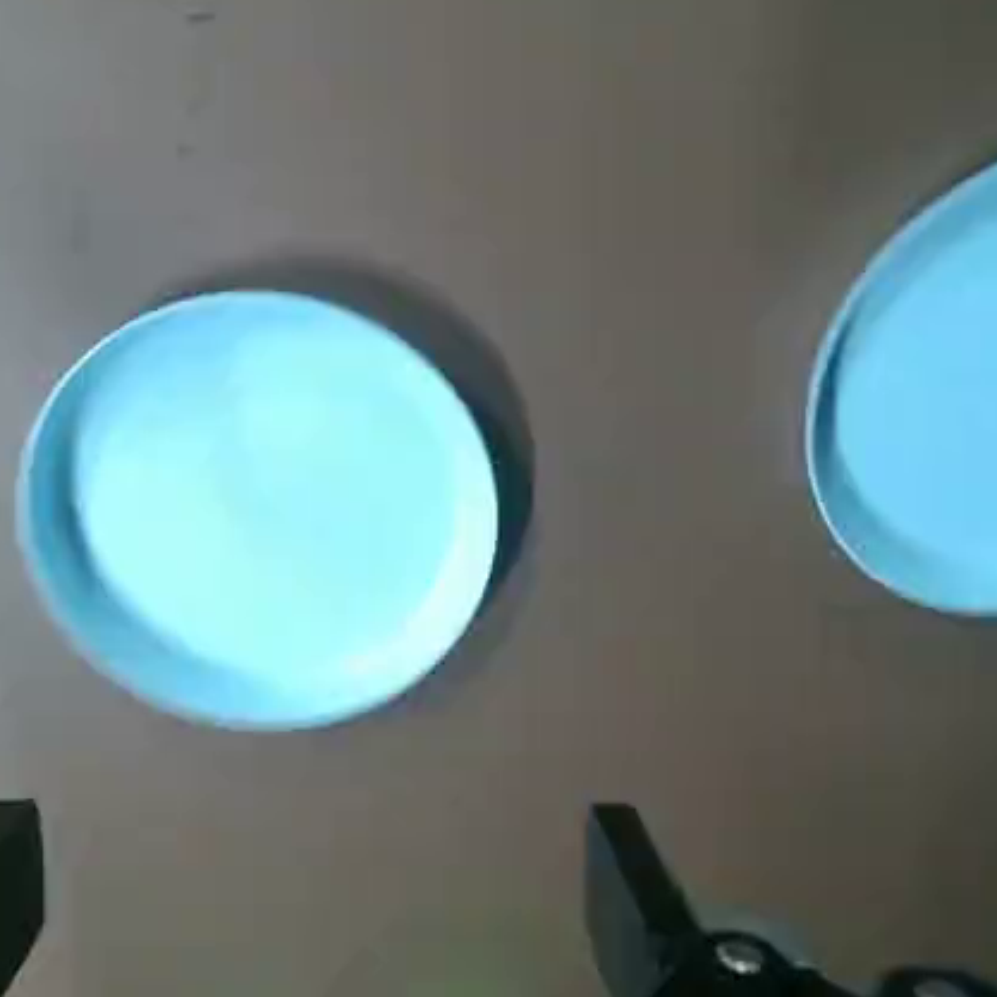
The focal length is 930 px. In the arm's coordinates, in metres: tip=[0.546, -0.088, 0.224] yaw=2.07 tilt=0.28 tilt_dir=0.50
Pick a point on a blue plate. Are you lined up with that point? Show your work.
Blue plate: pixel (259, 484)
Where the gripper would land: (350, 412)
Gap right in the picture ≈ -0.037 m
Gap up in the picture ≈ -0.030 m
Picture right, in the arm's axes = (cos(yaw), sin(yaw)) = (cos(2.07), sin(2.07)) = (-0.479, 0.878)
Picture up, in the arm's axes = (-sin(yaw), cos(yaw)) = (-0.878, -0.479)
Move = gap right * picture right + gap up * picture up = -0.037 * (-0.479, 0.878) + (-0.030) * (-0.878, -0.479) = (0.044, -0.018) m
Goal = tip + move = (0.546, -0.088) + (0.044, -0.018) = (0.590, -0.106) m
Length of the move = sqrt(0.044^2 + (-0.018)^2) = 0.048 m
Lined up (within 0.02 m)? 0.048 >= 0.02, so no
